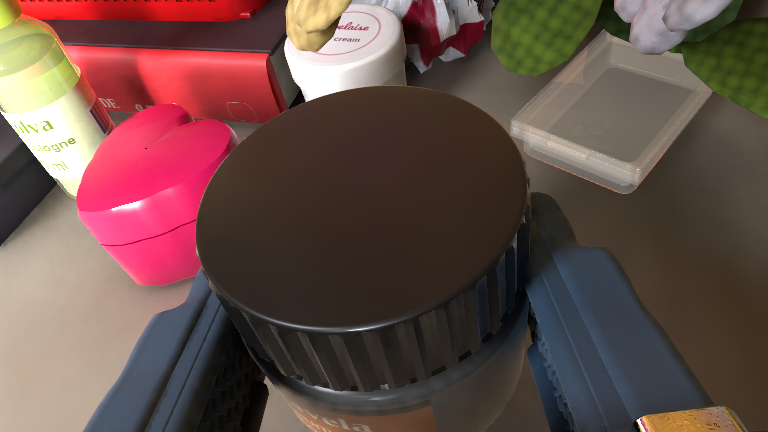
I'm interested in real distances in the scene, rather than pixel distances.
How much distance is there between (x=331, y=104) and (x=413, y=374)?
61 millimetres

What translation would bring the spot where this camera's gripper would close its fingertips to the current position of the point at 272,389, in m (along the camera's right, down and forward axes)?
(-0.036, 0.042, 0.037)

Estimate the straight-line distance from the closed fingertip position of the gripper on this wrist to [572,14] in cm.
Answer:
9.3

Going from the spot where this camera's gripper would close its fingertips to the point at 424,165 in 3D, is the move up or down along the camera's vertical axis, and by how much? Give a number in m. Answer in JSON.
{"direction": "up", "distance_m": 0.022}

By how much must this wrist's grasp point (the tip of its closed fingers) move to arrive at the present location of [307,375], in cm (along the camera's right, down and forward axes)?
(-1.4, 1.6, -4.6)

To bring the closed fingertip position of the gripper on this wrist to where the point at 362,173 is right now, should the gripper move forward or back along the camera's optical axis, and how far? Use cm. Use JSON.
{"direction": "back", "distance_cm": 3.6}

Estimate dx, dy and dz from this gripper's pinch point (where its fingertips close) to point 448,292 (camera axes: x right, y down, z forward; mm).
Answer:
(9, -1, -58)

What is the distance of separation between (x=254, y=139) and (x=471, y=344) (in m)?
0.062

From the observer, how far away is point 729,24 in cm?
19.1

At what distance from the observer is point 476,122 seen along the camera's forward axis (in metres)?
0.121

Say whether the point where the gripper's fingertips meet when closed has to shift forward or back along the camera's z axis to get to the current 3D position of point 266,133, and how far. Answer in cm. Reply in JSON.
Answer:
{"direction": "back", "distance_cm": 2.3}

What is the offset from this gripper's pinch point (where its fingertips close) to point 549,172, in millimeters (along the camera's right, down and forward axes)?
(62, -29, 80)

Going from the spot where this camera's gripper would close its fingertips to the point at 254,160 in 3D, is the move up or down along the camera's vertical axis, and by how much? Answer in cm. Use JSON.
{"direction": "up", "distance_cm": 2.4}

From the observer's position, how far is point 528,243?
11.4 cm

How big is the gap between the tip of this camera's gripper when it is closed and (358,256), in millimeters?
50

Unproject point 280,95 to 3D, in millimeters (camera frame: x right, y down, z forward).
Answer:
(-46, -53, 269)

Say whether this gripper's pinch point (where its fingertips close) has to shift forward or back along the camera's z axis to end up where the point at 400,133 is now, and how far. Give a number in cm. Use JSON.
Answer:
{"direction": "back", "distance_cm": 3.0}

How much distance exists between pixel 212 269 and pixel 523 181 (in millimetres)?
57

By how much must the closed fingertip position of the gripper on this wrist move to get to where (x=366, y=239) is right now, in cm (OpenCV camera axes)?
(-0.4, -0.8, -4.8)

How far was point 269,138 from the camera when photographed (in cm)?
12.9
